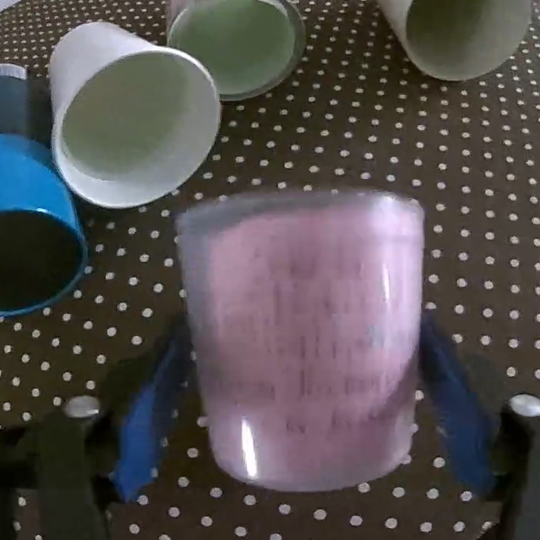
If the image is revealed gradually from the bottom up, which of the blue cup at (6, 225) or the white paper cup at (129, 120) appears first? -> the blue cup
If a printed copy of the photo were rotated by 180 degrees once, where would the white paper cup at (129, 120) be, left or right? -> right
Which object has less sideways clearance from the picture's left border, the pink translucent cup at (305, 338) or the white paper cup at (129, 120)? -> the white paper cup
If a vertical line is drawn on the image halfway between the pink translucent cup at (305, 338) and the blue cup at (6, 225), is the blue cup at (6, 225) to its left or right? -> left
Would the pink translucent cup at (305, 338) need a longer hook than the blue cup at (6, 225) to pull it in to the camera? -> no
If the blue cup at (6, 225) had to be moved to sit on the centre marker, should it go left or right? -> right
